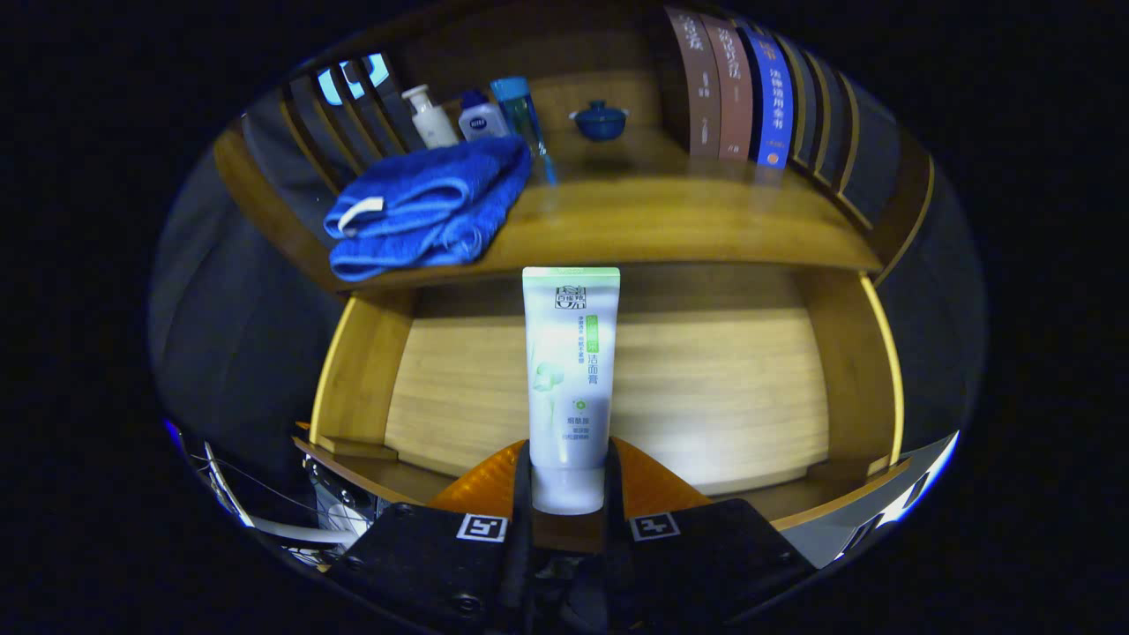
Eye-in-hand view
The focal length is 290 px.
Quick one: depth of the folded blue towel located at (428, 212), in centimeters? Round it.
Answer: It's about 18 centimeters away.
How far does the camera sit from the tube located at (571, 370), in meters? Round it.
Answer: 0.11 meters, roughly.
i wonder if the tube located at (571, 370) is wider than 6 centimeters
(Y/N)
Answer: N
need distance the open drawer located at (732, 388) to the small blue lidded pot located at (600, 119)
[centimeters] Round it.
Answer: Somewhere around 36 centimeters.
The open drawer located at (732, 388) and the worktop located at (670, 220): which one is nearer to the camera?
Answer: Going with the worktop.
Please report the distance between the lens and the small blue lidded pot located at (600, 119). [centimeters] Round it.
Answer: That's 24 centimeters.
